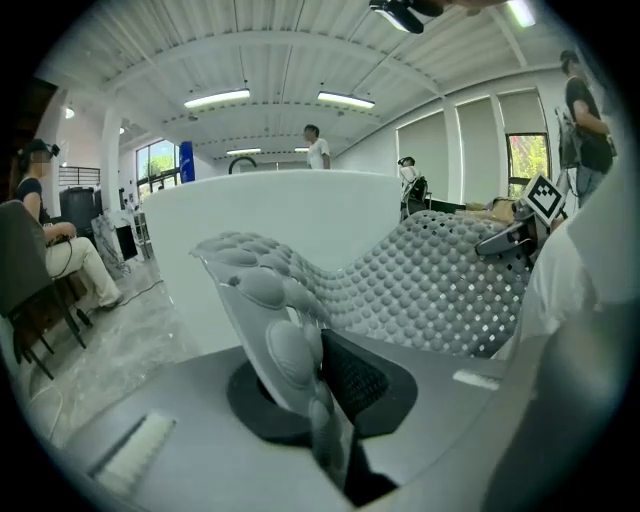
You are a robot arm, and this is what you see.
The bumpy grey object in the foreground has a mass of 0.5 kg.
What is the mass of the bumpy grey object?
The bumpy grey object has a mass of 0.5 kg.
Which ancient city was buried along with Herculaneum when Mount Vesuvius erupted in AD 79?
Pompeii was buried along with Herculaneum in that eruption.
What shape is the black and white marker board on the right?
Square, tilted like a diamond
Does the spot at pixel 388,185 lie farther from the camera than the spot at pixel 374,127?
no
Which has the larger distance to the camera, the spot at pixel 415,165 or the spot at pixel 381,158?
spot at pixel 381,158
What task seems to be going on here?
Handling a bumpy grey object
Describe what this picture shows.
A fisheye view of a bright, high-ceilinged room with several people around, and a bumpy grey object in front of a large white curved surface.
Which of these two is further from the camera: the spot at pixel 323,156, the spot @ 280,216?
spot at pixel 323,156
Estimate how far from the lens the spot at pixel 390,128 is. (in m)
3.20
